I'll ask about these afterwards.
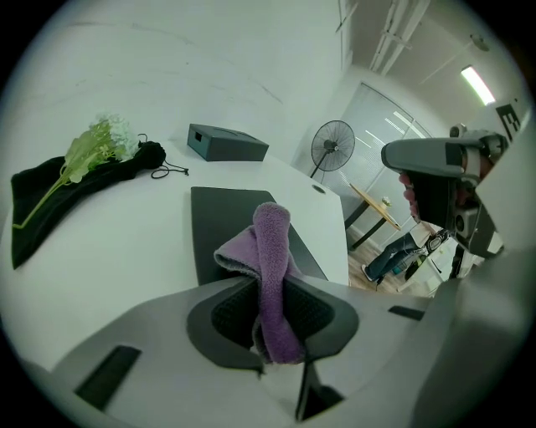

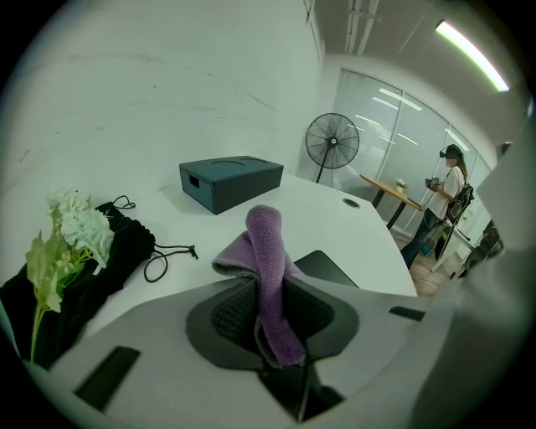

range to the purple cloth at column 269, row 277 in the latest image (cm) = 9.1
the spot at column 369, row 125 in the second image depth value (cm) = 143.9
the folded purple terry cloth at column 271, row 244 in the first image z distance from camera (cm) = 9.9
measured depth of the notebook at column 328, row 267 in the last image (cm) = 14.5
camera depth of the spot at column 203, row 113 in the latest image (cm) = 27.8
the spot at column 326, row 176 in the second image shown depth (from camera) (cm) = 210.2
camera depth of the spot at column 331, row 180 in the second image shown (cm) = 210.0
